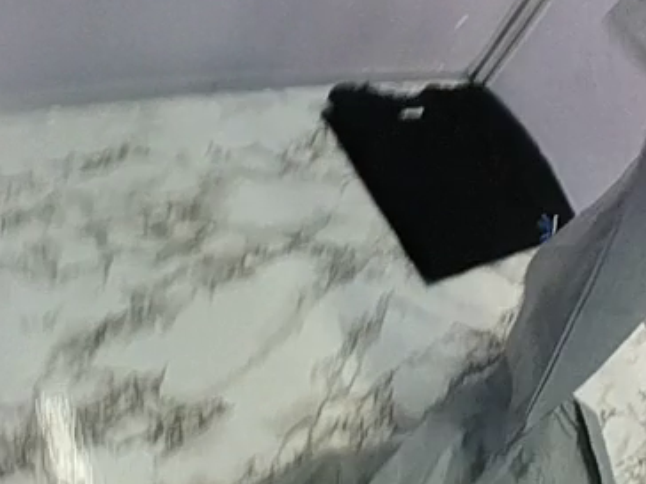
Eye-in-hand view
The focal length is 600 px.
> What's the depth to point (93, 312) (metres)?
0.426 metres
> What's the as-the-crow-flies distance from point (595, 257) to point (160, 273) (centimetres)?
32.5 centimetres
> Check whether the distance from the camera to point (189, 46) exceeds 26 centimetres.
yes
